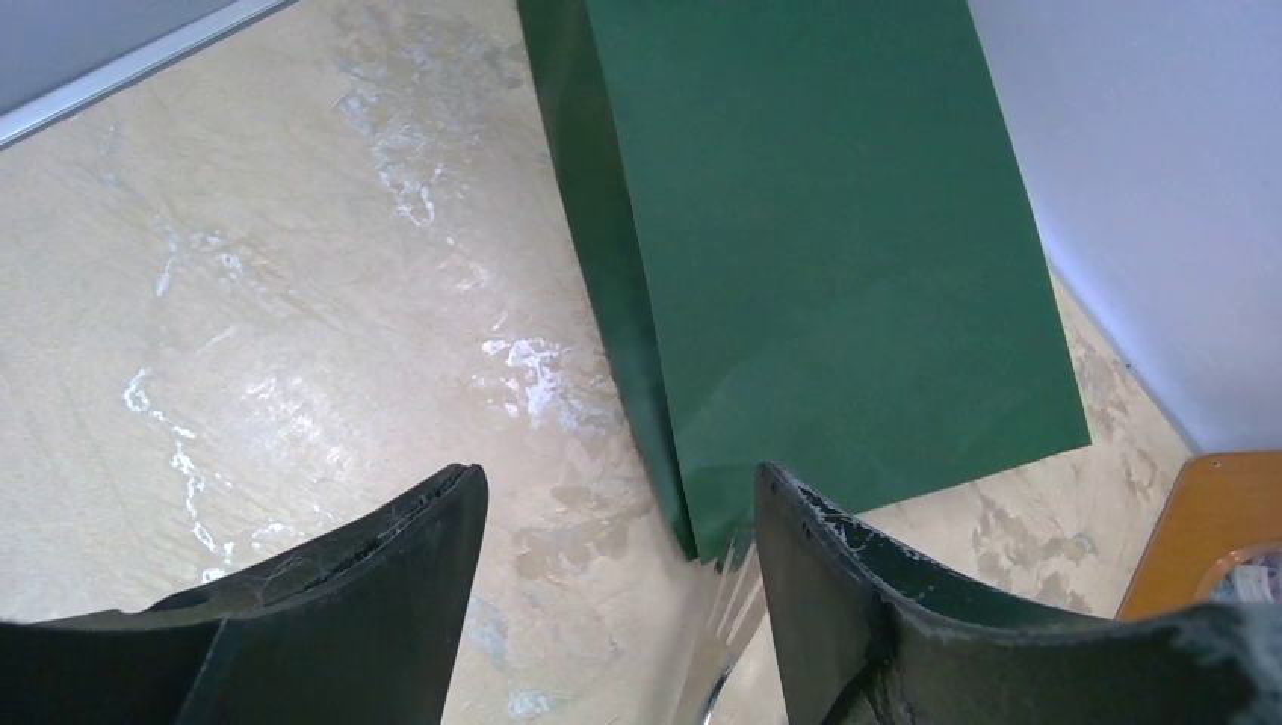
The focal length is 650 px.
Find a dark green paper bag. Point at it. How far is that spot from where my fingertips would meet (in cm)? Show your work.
Where the fingertips would meet: pixel (618, 474), depth ≈ 14.8 cm
Dark green paper bag: pixel (812, 263), depth ≈ 29.9 cm
Forward = object depth - fingertip depth = 29.9 - 14.8 = 15.1 cm
Right of the fingertips ≈ 8.2 cm
Down from the fingertips ≈ -7.3 cm
Distance = √(forward² + right² + down²) = √(15.1² + 8.2² + (-7.3)²) = 18.7 cm
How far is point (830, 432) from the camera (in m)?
0.279
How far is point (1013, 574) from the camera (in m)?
0.419
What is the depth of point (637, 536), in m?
0.332
